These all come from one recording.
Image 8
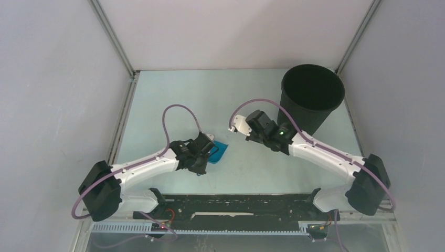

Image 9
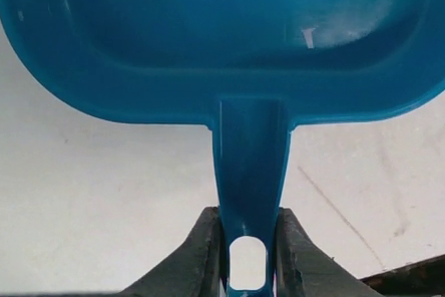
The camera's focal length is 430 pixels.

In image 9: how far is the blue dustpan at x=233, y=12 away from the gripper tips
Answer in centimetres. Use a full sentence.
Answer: The distance separating the blue dustpan at x=233, y=12 from the fingertips is 6.7 cm.
